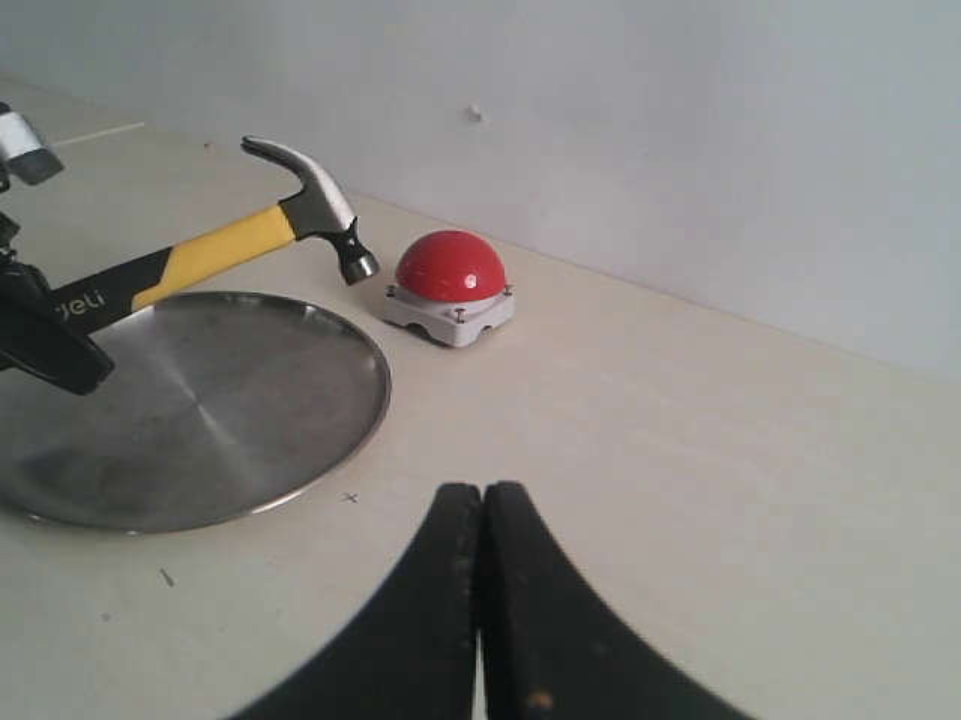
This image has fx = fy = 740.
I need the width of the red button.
8.6 cm

